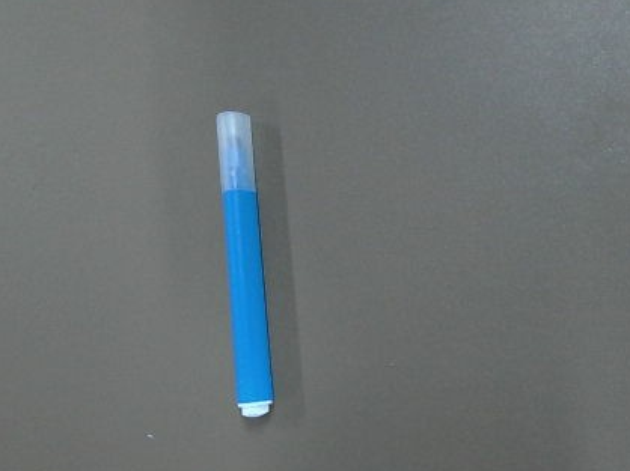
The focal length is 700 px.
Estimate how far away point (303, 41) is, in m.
0.316
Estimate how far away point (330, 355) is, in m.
0.303
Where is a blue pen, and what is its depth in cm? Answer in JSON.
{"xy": [238, 184], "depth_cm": 30.6}
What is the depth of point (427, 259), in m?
0.298
